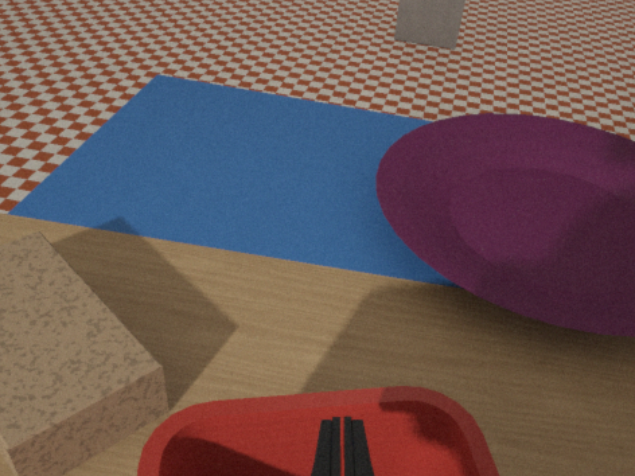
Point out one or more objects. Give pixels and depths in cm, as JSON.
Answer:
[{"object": "plate", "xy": [571, 225], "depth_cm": 35.0}, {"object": "box", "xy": [38, 357], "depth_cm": 22.3}]

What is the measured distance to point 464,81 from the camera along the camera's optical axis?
2665mm

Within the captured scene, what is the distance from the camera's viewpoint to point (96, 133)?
40.3cm

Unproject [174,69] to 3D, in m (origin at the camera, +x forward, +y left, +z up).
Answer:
(2.562, 0.562, 0.662)

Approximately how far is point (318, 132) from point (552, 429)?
24.8cm

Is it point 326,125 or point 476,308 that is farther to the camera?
point 326,125

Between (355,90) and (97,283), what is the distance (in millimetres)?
2317

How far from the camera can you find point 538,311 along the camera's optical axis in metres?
0.273

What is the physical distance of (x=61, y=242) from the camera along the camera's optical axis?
31.7 cm

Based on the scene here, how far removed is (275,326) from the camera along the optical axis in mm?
280

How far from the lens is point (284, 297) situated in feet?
0.969

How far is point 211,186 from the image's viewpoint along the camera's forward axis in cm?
36.5

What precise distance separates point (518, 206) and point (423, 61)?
2579mm

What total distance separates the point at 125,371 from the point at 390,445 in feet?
0.325

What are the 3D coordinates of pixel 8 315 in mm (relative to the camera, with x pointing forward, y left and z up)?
(238, 114, -29)

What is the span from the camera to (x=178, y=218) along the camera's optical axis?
0.339m
